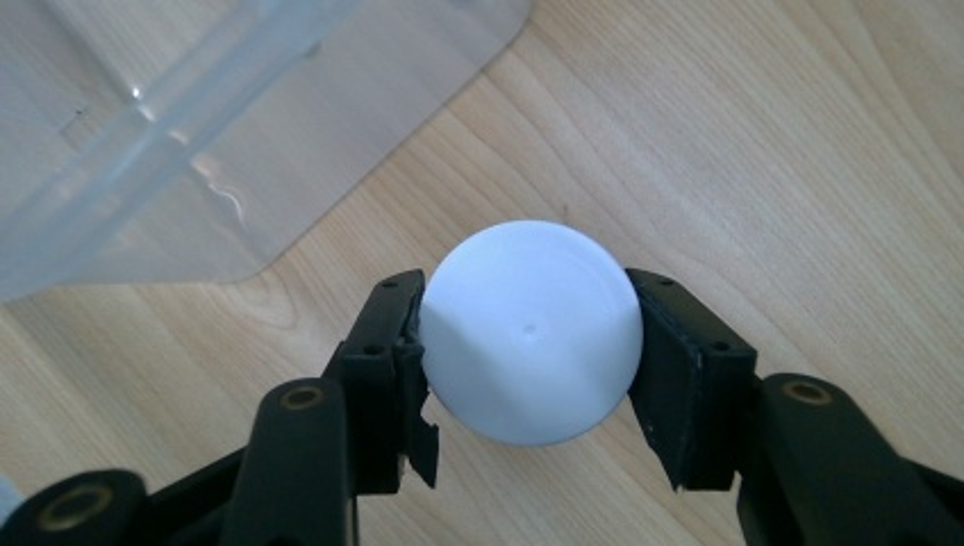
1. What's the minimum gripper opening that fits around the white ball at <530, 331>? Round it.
4 centimetres
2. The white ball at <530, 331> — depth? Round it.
9 centimetres
